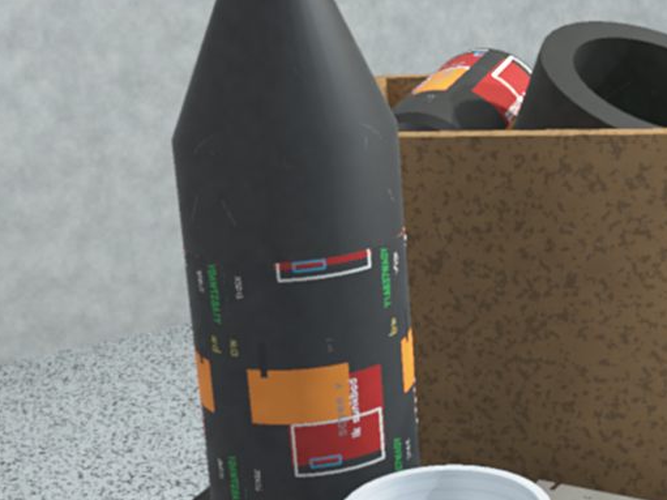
**State how much farther from the camera the spot at x=187, y=422 is than the spot at x=253, y=158.**
230.5 centimetres

**State how much farther from the camera the spot at x=192, y=473 is than the spot at x=362, y=295.**
202.8 centimetres

**State how much farther from the camera the spot at x=541, y=311 is than the spot at x=270, y=424.**
7.9 centimetres

**Does the spot at x=283, y=265 lie beyond 60 centimetres of the camera? Reply YES or NO.**
NO

**Find the real distance, not the image one, between the spot at x=283, y=265 and the spot at x=192, y=473.**
209.8 centimetres

